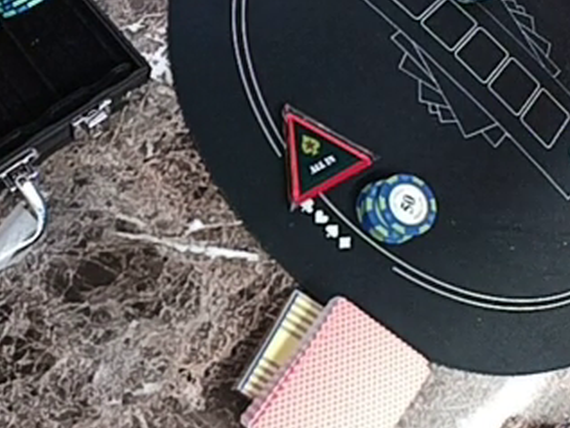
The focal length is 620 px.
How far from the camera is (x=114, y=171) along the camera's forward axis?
361 mm

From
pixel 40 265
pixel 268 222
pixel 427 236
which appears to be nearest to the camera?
pixel 40 265

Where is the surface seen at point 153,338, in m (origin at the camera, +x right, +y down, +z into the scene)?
(-0.073, 0.071, 0.337)

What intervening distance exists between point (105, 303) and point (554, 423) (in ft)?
1.010

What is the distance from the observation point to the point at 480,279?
0.399 meters

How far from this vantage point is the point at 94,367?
32.3cm

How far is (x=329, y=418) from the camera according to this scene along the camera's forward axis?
312mm

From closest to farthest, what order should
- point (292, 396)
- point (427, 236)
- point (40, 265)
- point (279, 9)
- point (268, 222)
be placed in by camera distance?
point (292, 396) < point (40, 265) < point (268, 222) < point (427, 236) < point (279, 9)

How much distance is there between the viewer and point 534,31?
49.0 cm

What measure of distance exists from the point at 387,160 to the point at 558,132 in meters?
0.162

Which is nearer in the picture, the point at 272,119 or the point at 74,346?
the point at 74,346

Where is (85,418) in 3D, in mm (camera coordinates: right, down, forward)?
(-107, 113, 313)

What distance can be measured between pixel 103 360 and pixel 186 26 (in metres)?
0.227

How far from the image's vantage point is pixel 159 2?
407mm

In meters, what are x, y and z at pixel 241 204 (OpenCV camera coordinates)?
(-0.026, -0.006, 0.373)

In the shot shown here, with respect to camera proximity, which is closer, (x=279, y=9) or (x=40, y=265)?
(x=40, y=265)

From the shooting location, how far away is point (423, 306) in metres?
0.382

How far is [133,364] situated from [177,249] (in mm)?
72

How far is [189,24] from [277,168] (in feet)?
0.388

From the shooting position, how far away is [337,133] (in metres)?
0.405

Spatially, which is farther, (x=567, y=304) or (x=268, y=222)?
(x=567, y=304)

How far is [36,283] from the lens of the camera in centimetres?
32.8

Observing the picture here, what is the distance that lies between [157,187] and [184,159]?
0.083 feet
